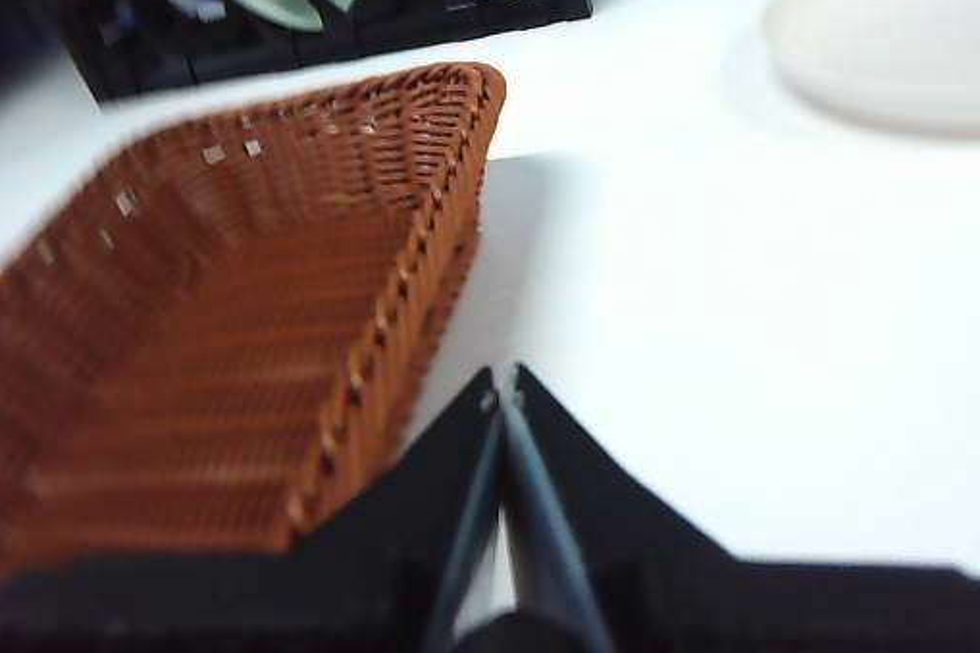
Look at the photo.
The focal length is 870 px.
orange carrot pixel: Can't see any orange carrot.
the white plate @ (x=952, y=14) horizontal offset from tool tip: Right 21.5 centimetres.
